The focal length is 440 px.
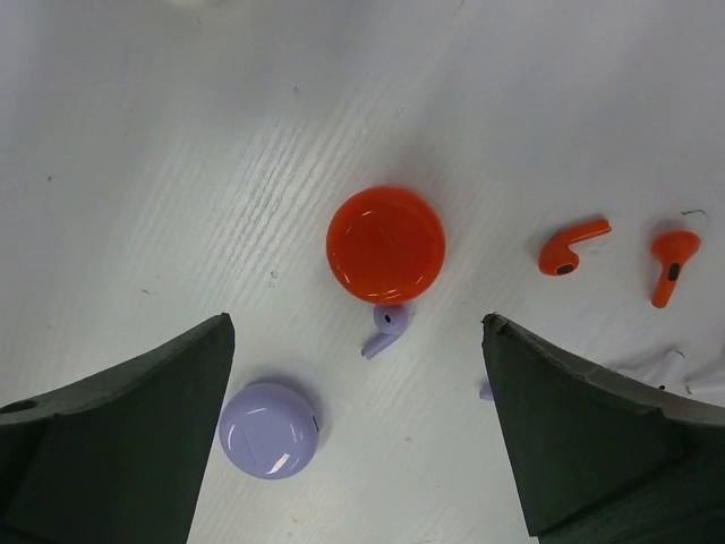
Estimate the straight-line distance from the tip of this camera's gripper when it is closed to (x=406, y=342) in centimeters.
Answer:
6.1

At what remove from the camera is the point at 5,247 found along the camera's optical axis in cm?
22.0

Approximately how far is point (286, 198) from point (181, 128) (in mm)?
54

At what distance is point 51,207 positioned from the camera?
8.27 inches

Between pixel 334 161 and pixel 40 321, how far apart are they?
178 mm

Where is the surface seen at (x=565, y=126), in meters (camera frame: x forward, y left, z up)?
(0.171, -0.079, 0.057)

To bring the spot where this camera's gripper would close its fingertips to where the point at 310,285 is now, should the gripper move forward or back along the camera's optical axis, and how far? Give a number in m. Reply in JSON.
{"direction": "forward", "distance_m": 0.054}

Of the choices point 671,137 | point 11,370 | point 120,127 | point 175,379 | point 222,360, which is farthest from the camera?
point 11,370

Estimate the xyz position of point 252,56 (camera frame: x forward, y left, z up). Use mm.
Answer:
(179, 45, 89)

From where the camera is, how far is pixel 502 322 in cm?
13.4

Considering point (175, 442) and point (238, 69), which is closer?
point (175, 442)

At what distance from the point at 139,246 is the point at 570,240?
0.193 metres

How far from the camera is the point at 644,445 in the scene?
6.6 cm

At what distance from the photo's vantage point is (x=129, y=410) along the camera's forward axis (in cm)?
8.3

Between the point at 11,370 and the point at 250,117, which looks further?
the point at 11,370

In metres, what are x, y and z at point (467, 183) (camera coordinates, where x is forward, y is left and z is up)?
(0.182, -0.043, 0.037)

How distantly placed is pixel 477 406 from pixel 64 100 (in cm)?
23.4

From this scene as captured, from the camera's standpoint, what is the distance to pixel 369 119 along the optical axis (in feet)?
0.591

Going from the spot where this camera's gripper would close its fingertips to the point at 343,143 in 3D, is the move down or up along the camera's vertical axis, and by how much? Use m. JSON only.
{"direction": "up", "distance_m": 0.071}

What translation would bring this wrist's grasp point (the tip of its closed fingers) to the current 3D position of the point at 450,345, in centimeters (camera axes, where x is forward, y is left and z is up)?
(5.3, -4.2, -1.6)

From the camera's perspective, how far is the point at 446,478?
22.2 cm

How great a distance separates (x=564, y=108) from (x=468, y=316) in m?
0.093

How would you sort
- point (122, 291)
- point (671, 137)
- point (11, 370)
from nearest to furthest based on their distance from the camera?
point (671, 137) < point (122, 291) < point (11, 370)

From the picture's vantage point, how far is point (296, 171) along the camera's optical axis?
0.190 metres

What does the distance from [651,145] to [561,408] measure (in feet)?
0.427

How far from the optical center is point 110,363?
230 millimetres

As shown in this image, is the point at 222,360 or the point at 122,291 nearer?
the point at 222,360
